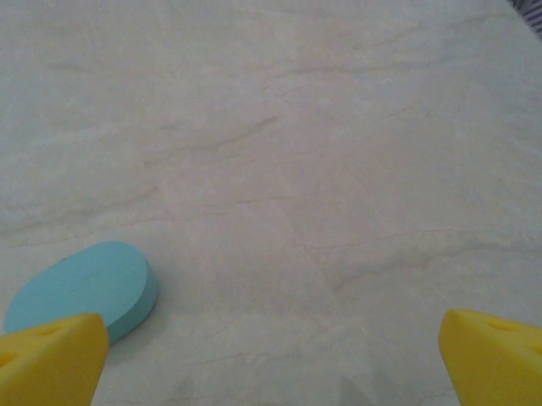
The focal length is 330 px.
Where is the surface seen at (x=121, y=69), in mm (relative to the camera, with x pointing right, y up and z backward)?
(-117, 108, -266)

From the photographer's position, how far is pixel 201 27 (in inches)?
11.88

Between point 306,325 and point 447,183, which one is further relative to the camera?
point 447,183

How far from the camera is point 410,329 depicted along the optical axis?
0.513 feet

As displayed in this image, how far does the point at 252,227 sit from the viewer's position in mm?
187

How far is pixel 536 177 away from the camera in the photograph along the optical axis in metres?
0.208

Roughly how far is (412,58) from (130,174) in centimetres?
24.3

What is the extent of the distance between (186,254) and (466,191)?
169mm

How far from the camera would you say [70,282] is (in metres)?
0.143

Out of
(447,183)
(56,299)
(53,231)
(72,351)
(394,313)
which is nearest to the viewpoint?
(72,351)

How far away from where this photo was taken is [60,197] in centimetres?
19.7

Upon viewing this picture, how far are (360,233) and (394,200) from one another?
0.033 meters

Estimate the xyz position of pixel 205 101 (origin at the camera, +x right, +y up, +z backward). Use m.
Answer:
(-0.045, 0.075, -0.245)

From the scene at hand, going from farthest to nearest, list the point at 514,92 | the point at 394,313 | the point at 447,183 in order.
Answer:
the point at 514,92 > the point at 447,183 > the point at 394,313

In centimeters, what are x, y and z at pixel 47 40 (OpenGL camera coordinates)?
(-19.2, 14.4, -28.9)

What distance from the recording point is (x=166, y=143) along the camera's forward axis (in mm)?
222

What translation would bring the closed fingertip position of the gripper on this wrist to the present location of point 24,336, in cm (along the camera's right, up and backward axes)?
(-5.7, 0.5, 1.7)

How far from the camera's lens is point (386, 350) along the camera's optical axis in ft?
0.496

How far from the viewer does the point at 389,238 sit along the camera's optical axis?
0.183 m

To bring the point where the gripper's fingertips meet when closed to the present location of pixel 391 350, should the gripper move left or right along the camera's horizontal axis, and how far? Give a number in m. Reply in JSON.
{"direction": "right", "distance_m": 0.055}

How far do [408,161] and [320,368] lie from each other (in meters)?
0.139

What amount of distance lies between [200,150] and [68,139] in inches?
3.58

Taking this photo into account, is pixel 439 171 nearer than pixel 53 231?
No

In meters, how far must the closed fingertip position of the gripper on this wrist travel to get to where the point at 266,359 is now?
0.066

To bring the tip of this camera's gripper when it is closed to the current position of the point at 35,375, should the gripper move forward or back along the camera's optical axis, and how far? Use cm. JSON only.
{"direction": "back", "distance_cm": 2.6}

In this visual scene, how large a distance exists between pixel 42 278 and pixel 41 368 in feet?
0.299

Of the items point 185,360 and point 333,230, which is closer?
point 185,360
